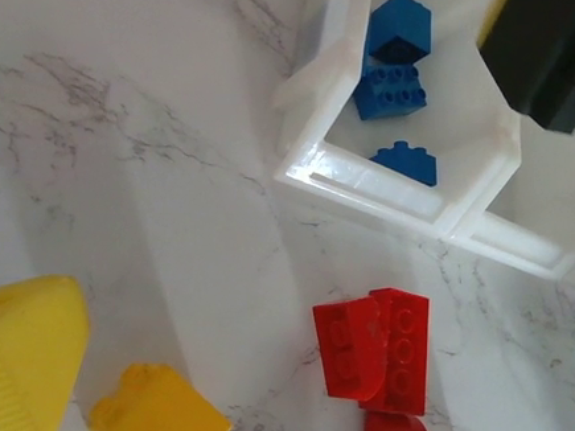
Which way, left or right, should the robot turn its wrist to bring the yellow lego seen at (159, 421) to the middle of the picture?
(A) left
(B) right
A
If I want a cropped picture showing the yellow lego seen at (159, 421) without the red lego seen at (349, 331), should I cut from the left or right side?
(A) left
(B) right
B
